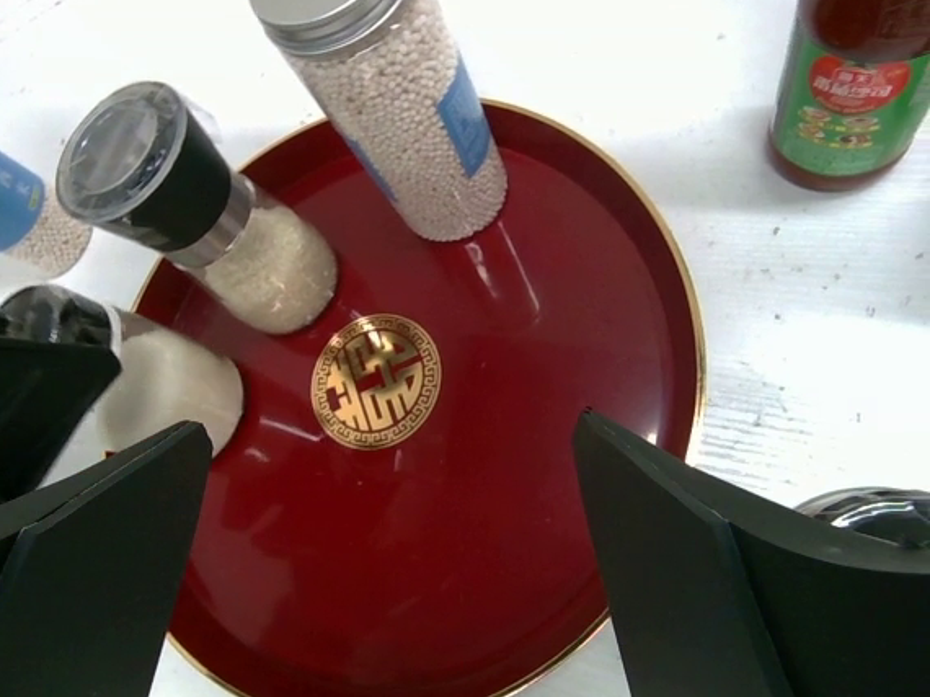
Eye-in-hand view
how far do I still have to push forward to be even with the silver-capped jar at (354, 22)
Measure in meters. Tell me briefly.
Something like 0.128 m.
how far do I still have to push forward to be even with the sauce bottle at (855, 82)
Measure in meters. Tell me briefly.
Something like 0.125 m.
Estimate how far the silver-capped jar at (354, 22) sits to the left or right of the gripper tips. Measure in meters. Tell me briefly.
It's 0.012 m to the left.
lateral delta fingertips to the sauce bottle at (855, 82)
Measure in meters. Tell me briefly.
Estimate: 0.157 m to the right.
